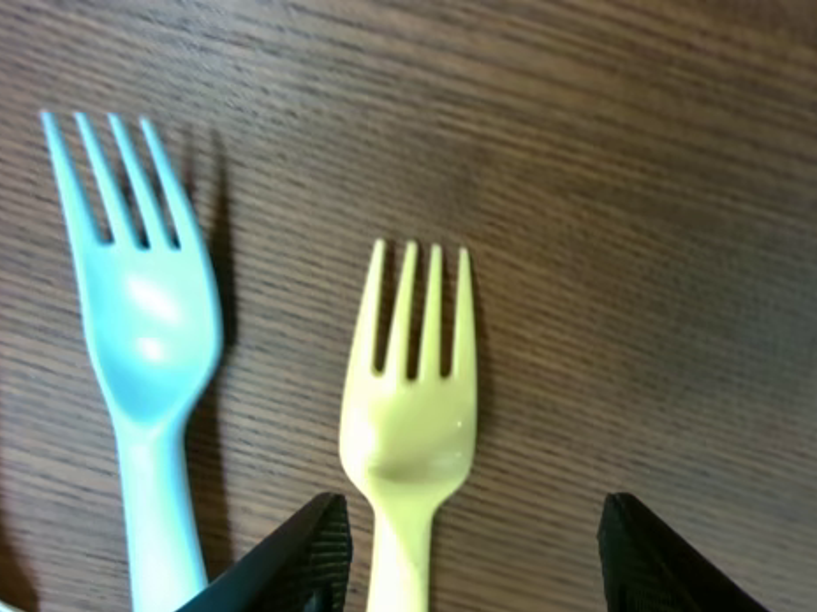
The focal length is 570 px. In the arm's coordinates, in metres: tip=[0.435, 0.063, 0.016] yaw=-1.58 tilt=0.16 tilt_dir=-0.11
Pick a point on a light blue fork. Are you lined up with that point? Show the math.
Light blue fork: pixel (147, 284)
Where the gripper would land: (475, 449)
Error right in the picture ≈ -0.061 m
Error up in the picture ≈ 0.034 m
Picture right, in the arm's axes = (cos(yaw), sin(yaw)) = (cos(-1.58), sin(-1.58)) = (-0.009, -1.000)
Picture up, in the arm's axes = (-sin(yaw), cos(yaw)) = (1.000, -0.009)
Move = error right × picture right + error up × picture up = -0.061 × (-0.009, -1.000) + 0.034 × (1.000, -0.009) = (0.035, 0.061) m
Goal = tip + move = (0.435, 0.063) + (0.035, 0.061) = (0.470, 0.124) m
Distance to move = √(0.035² + 0.061²) = 0.070 m
Lined up (within 0.02 m)? 0.070 ≥ 0.02, so no
